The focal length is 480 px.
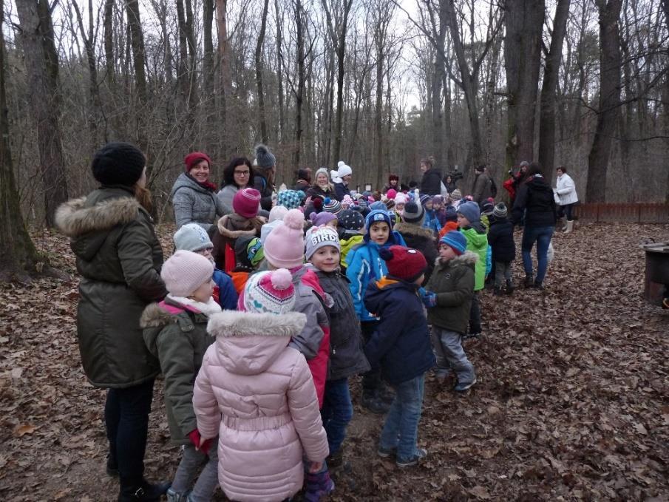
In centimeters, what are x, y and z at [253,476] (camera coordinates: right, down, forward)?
(-42, 116, 245)

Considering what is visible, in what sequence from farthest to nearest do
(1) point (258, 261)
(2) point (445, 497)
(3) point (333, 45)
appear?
(3) point (333, 45)
(1) point (258, 261)
(2) point (445, 497)

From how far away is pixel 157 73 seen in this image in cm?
1302

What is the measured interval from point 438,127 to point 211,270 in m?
31.0

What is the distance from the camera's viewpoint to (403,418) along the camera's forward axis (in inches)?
142

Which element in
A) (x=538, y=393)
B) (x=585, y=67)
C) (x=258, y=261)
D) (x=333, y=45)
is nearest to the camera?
(x=258, y=261)

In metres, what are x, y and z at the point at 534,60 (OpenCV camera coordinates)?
(5.76, -5.46, 13.69)

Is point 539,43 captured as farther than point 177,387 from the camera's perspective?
Yes

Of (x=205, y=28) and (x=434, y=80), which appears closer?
(x=205, y=28)

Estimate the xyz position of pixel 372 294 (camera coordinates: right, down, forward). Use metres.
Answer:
(0.29, 0.33, 3.59)

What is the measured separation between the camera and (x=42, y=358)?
5270 millimetres

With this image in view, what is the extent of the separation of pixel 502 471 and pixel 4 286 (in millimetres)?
6822

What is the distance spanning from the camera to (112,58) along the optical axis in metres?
13.6

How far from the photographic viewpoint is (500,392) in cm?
488

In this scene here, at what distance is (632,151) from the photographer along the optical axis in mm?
27234

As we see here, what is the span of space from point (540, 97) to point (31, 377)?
18106 millimetres

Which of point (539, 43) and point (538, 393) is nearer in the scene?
point (538, 393)

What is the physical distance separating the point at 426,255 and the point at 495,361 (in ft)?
4.93

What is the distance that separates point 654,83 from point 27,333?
1414 cm

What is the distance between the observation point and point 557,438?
4031 millimetres

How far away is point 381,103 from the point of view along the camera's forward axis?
35281 mm

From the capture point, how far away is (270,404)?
2414mm

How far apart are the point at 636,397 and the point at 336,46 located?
2150 cm
